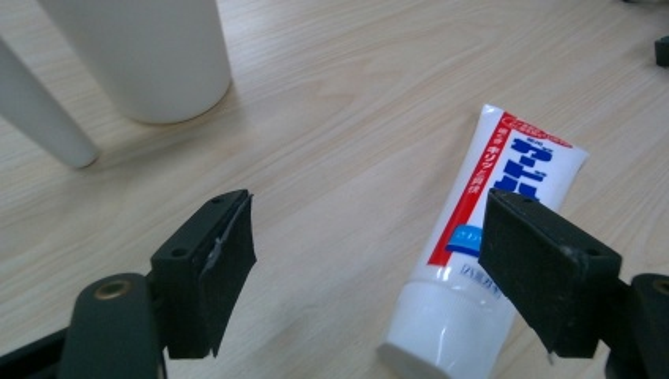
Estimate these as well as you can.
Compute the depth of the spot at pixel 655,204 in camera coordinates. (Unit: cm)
Around 18.6cm

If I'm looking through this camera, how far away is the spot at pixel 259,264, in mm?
Around 159mm

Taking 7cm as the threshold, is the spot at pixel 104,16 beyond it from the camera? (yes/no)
Yes

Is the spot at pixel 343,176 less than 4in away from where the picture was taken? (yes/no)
No

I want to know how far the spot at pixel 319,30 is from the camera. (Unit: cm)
Around 24.5cm

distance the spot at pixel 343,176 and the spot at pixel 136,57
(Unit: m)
Around 0.112m

